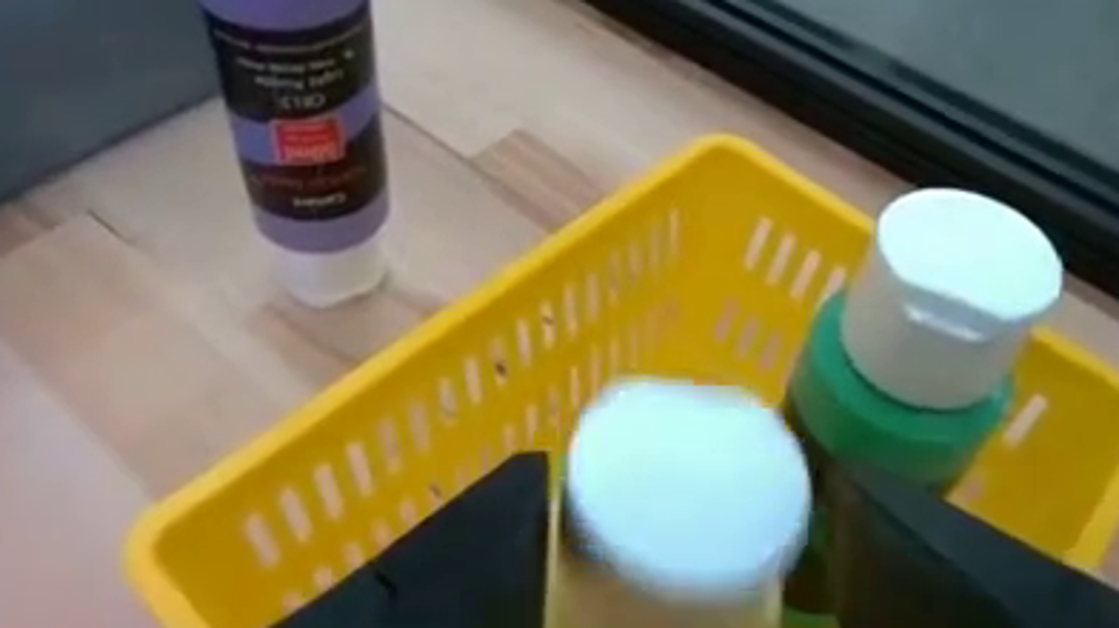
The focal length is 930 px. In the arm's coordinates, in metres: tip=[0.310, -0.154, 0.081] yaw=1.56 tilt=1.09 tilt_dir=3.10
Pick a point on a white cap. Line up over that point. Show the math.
White cap: pixel (683, 486)
Going straight down, the gripper lands at: (692, 490)
Error right in the picture: about -0.002 m
Error up in the picture: about -0.002 m
Picture right, in the arm's axes = (cos(yaw), sin(yaw)) = (cos(1.56), sin(1.56)) = (0.011, 1.000)
Picture up, in the arm's axes = (-sin(yaw), cos(yaw)) = (-1.000, 0.011)
Move = error right * picture right + error up * picture up = -0.002 * (0.011, 1.000) + (-0.002) * (-1.000, 0.011) = (0.002, -0.002) m
Target = tip + move = (0.310, -0.154) + (0.002, -0.002) = (0.312, -0.156) m
Length of the move = sqrt(0.002^2 + (-0.002)^2) = 0.003 m
Already lined up (within 0.02 m)? 0.003 < 0.02, so yes
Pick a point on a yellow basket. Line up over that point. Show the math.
Yellow basket: pixel (403, 432)
Going straight down, the gripper lands at: (692, 490)
Error right in the picture: about -0.044 m
Error up in the picture: about 0.043 m
Picture right, in the arm's axes = (cos(yaw), sin(yaw)) = (cos(1.56), sin(1.56)) = (0.011, 1.000)
Picture up, in the arm's axes = (-sin(yaw), cos(yaw)) = (-1.000, 0.011)
Move = error right * picture right + error up * picture up = -0.044 * (0.011, 1.000) + 0.043 * (-1.000, 0.011) = (-0.043, -0.044) m
Target = tip + move = (0.310, -0.154) + (-0.043, -0.044) = (0.267, -0.198) m
Length of the move = sqrt((-0.043)^2 + (-0.044)^2) = 0.062 m
Already lined up (within 0.02 m)? 0.062 >= 0.02, so no
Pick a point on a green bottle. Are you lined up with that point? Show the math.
Green bottle: pixel (920, 358)
Going straight down, the gripper lands at: (692, 490)
Error right in the picture: about 0.037 m
Error up in the picture: about 0.028 m
Picture right, in the arm's axes = (cos(yaw), sin(yaw)) = (cos(1.56), sin(1.56)) = (0.011, 1.000)
Picture up, in the arm's axes = (-sin(yaw), cos(yaw)) = (-1.000, 0.011)
Move = error right * picture right + error up * picture up = 0.037 * (0.011, 1.000) + 0.028 * (-1.000, 0.011) = (-0.028, 0.037) m
Target = tip + move = (0.310, -0.154) + (-0.028, 0.037) = (0.282, -0.117) m
Length of the move = sqrt((-0.028)^2 + 0.037^2) = 0.046 m
Lined up (within 0.02 m)? 0.046 >= 0.02, so no
